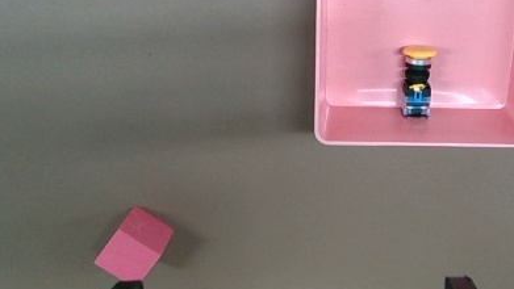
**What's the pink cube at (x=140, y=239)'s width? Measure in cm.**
6 cm

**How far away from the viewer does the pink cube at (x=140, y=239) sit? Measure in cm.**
61 cm

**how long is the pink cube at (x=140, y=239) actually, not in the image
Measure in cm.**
8 cm

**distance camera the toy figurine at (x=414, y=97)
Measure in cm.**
58 cm

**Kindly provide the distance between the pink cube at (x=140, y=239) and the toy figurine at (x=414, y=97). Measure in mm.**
368 mm

